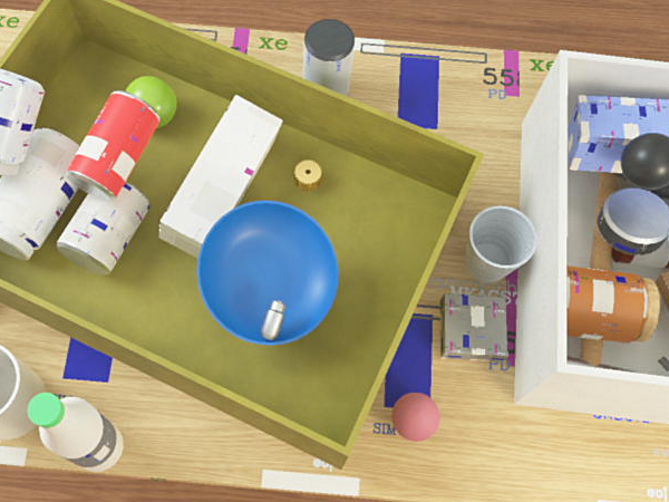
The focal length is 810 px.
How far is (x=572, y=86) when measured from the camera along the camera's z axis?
1.042 meters

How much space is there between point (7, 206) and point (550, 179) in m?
0.652

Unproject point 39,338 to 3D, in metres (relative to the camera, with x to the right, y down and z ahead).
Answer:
(-0.369, 0.110, 0.993)

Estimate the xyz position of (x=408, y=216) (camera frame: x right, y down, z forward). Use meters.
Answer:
(0.099, -0.045, 1.081)

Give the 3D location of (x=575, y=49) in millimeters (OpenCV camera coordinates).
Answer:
(656, -548, 2225)

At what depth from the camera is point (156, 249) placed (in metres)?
1.043

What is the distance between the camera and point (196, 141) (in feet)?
3.629

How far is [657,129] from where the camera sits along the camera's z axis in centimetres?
98.8

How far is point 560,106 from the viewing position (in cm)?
96.1

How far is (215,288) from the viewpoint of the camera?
3.129ft

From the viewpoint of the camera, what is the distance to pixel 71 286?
1.018m

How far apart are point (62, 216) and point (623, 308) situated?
71.4 cm

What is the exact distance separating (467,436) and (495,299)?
0.172 metres

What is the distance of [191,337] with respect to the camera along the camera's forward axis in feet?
3.287

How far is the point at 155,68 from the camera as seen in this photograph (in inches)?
45.10
